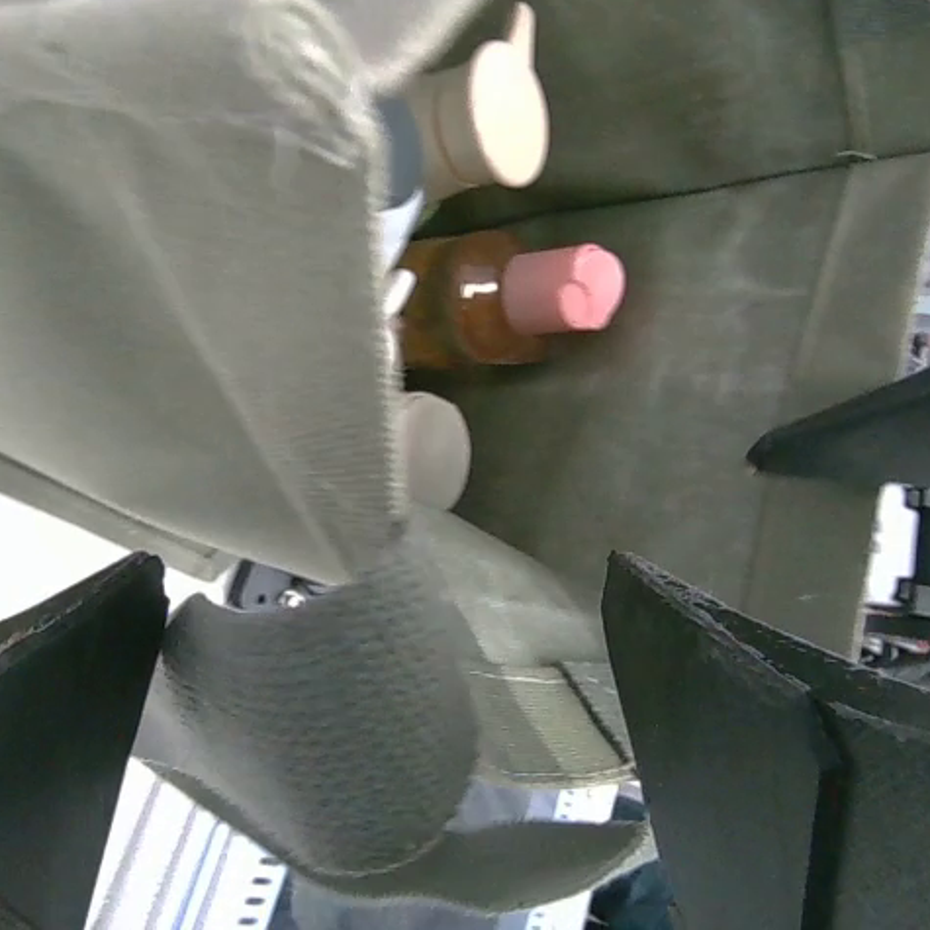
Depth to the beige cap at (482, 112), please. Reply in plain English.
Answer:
Approximately 10.0in.
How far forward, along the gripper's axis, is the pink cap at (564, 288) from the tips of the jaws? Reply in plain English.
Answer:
5.6in from the fingertips.
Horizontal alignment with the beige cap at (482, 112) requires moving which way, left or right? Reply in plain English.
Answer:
Right, judging by the image.
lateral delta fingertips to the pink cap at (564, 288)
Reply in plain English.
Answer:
2.5in right, more or less.
